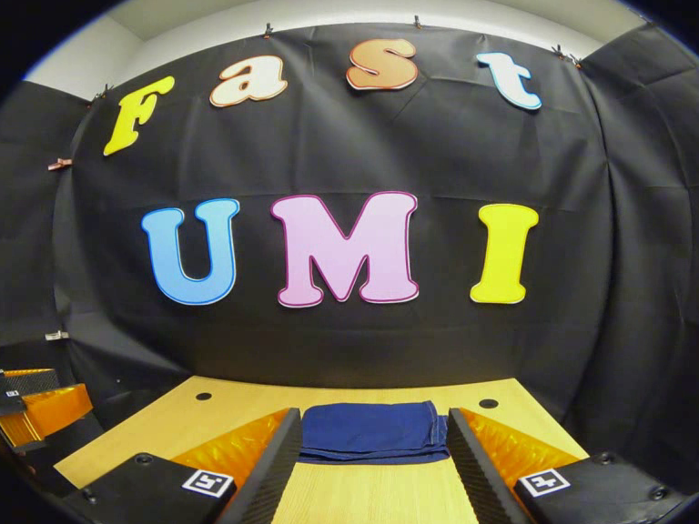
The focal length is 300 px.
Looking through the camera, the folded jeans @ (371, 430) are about 21.7 inches away.
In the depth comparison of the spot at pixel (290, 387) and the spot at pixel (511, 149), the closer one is the spot at pixel (511, 149).
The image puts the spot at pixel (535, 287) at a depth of 28.0 inches.
